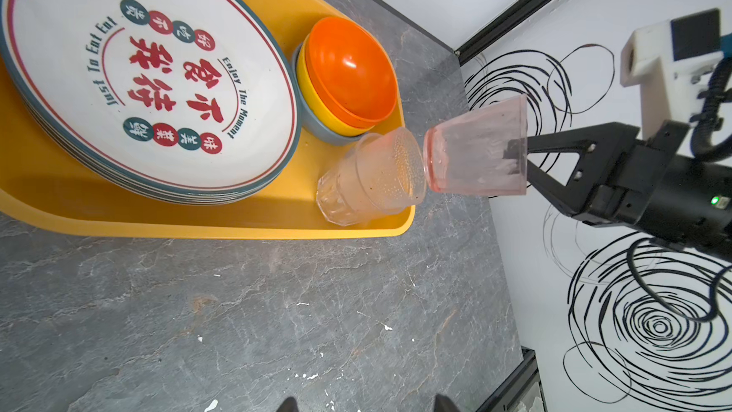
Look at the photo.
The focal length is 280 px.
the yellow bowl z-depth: 30.8 cm
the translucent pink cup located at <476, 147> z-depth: 23.3 cm
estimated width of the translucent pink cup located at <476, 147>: 8.1 cm
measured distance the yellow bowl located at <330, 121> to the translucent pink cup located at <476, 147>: 15.9 cm
